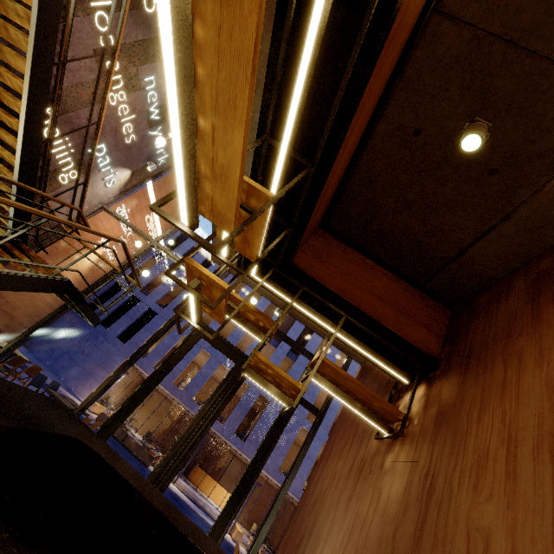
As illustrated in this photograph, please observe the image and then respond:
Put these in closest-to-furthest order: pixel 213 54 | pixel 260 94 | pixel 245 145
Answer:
pixel 213 54 → pixel 245 145 → pixel 260 94

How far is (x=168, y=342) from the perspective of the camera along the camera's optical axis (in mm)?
22844

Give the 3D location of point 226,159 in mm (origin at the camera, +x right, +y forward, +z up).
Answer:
(-239, 1306, 553)

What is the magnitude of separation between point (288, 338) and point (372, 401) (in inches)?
157

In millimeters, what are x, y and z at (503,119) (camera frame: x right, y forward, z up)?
(1797, 2199, 1254)

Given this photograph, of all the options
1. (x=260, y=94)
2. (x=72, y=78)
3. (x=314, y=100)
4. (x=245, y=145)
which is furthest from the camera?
(x=72, y=78)

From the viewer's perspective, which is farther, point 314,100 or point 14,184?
point 14,184

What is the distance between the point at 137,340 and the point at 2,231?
19224 millimetres

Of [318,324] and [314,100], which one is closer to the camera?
[314,100]

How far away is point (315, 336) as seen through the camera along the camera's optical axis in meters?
25.9

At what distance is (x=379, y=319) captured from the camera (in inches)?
129

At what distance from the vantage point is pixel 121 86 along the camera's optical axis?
6500 millimetres

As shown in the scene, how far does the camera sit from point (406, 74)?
2.35 meters

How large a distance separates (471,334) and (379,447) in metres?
1.60

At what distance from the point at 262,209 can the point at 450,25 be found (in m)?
1.98

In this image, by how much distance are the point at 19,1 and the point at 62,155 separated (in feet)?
8.46

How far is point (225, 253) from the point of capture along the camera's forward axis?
2330mm

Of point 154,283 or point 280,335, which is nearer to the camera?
point 280,335

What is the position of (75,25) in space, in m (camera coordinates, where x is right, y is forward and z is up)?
(-3.75, 5.17, 4.69)

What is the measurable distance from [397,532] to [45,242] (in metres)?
8.90

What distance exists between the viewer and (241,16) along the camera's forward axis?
0.88 m

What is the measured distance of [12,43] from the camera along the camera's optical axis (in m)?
4.20

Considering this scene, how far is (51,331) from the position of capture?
21.4 m
